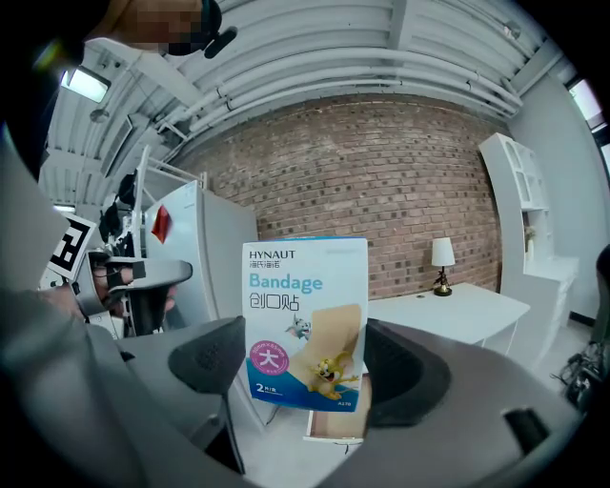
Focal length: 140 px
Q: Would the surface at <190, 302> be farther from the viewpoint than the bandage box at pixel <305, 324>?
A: yes
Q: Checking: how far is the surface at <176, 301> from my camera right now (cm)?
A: approx. 52.1 cm
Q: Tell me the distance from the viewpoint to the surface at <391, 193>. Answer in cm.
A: approx. 92.8 cm
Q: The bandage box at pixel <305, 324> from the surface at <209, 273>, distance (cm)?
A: approx. 61.6 cm
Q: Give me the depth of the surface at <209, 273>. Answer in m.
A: approx. 0.532 m
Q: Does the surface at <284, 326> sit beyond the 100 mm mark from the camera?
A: no
